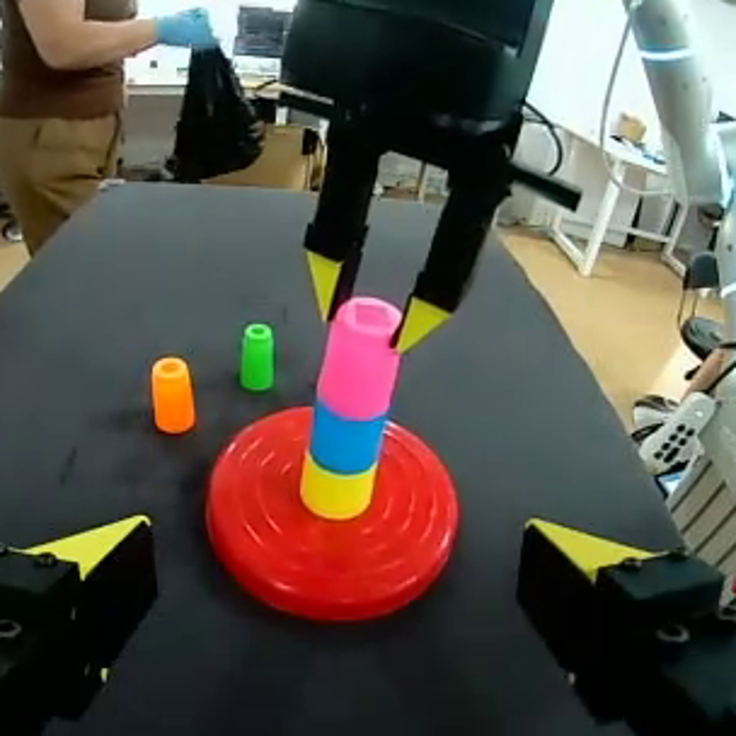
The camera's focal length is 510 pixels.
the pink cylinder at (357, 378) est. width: 0.037 m.
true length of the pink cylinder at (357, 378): 0.062 m.
